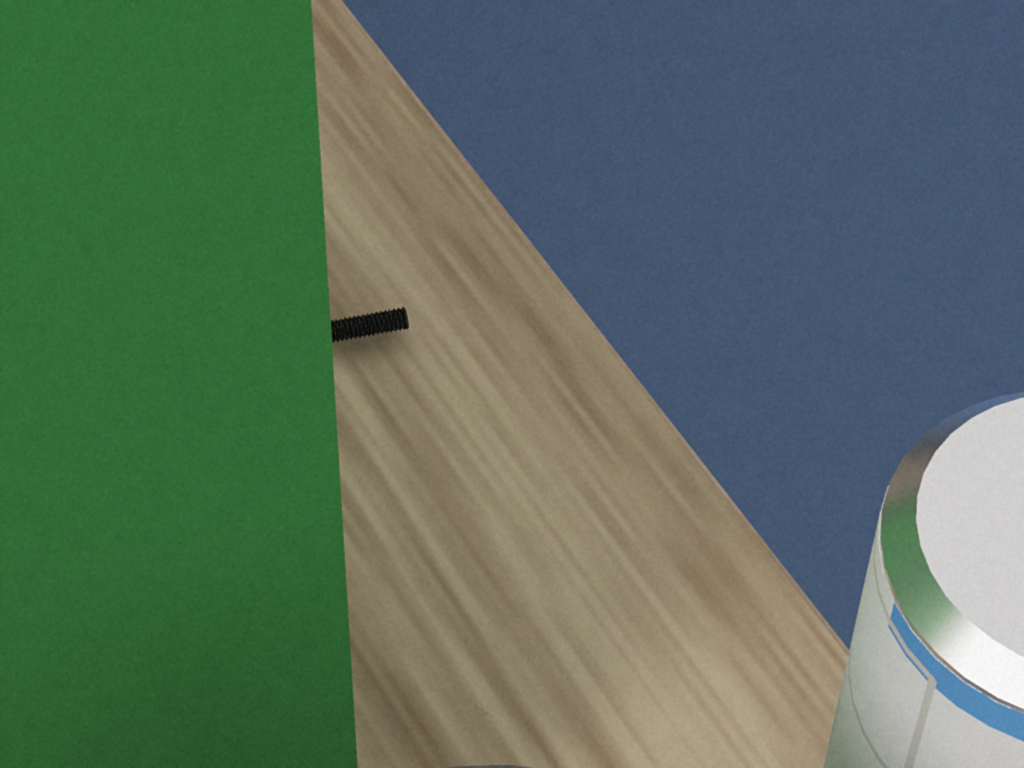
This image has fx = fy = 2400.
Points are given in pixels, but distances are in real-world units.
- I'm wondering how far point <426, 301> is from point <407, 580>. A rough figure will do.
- Close to 7cm.
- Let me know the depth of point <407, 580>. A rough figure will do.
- The depth is 46cm.
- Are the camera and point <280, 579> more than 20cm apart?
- yes
